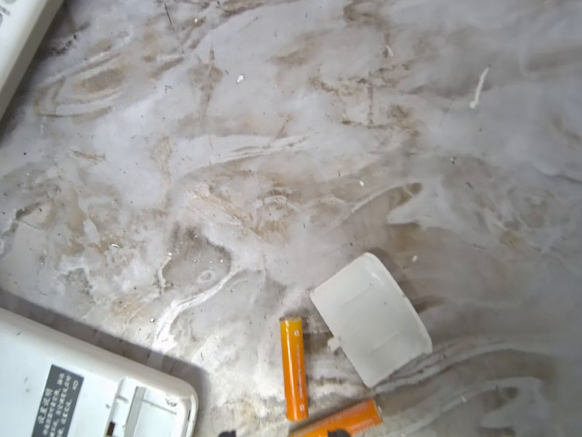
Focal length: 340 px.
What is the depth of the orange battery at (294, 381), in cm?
14.2
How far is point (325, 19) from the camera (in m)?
0.161
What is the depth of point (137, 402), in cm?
15.4
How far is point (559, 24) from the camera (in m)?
0.149
